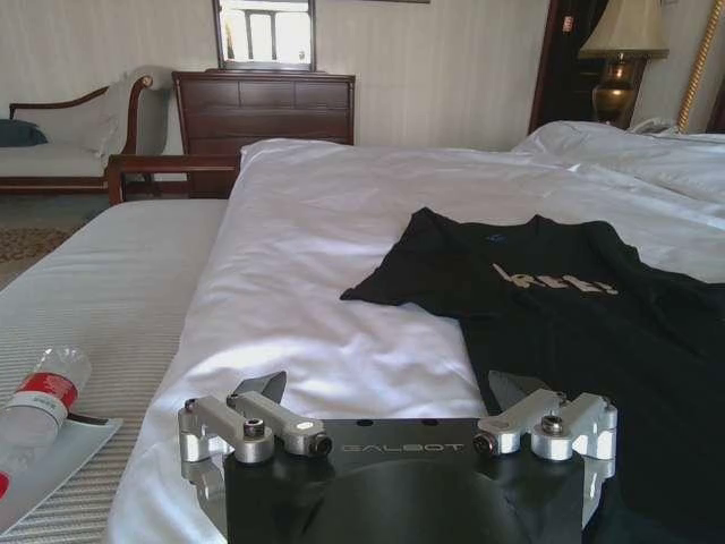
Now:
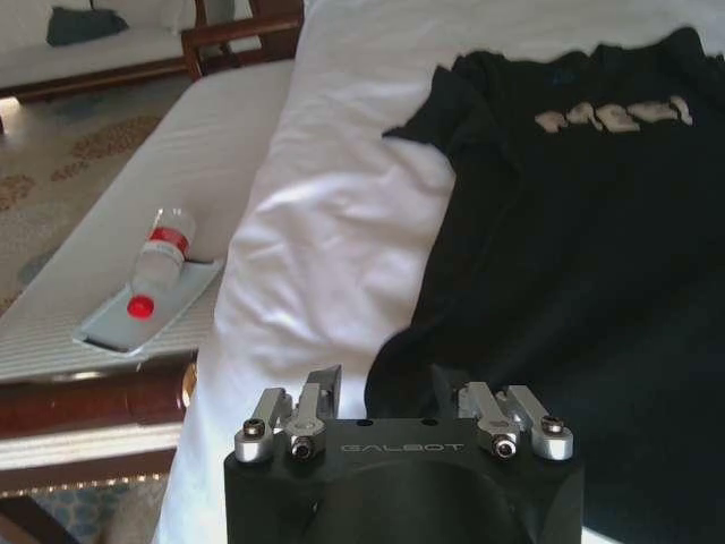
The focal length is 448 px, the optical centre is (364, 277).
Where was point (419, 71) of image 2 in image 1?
[365, 235]
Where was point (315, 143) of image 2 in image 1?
[262, 296]
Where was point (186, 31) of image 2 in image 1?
[114, 156]
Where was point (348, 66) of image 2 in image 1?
[293, 218]
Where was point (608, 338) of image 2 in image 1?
out of view
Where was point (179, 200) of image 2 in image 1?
[73, 336]
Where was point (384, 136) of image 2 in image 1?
[343, 299]
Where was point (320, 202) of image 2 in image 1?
[272, 371]
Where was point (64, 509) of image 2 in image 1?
out of view
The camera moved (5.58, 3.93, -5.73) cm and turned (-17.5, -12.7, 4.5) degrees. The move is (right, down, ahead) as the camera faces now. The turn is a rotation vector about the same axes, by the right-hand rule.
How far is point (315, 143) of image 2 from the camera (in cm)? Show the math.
Match in image 1: (262, 296)
Lens distortion: small
Without the rotation = (262, 296) rotated by (17.5, 12.7, -4.5) degrees = (358, 161)
Disparity in x = 358 - 315 = 43 px
Pixels from centre = 358 - 364 = -6 px
Depth = (focal length * move right - pixels from centre * move ahead) / disparity = (448 * 5.58 - (-6) * (-5.73)) / 43 = (2499.84 - 34.38) / 43 = 2465.46 / 43 = 57.3 cm
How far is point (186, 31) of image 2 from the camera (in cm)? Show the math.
Match in image 1: (114, 156)
Lens distortion: small
Without the rotation = (114, 156) rotated by (17.5, 12.7, -4.5) degrees = (195, 30)
Disparity in x = 195 - 186 = 9 px, too small to triangulate
Depth ≈ 159.0 cm
